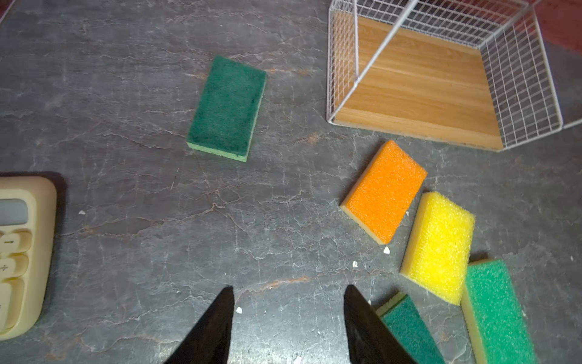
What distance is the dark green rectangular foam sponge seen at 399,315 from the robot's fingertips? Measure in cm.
20.6 centimeters
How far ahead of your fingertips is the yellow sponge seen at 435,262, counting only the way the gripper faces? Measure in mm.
120 millimeters
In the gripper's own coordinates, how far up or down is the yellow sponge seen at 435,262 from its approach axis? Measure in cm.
11.0 centimeters down
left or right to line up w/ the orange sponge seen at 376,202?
Right
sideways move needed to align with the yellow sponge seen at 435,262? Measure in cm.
18.4 centimeters to the right
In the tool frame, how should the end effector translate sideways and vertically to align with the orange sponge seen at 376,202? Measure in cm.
11.3 centimeters to the right and 5.1 centimeters down
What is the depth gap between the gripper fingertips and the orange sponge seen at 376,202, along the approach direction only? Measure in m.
0.156 meters
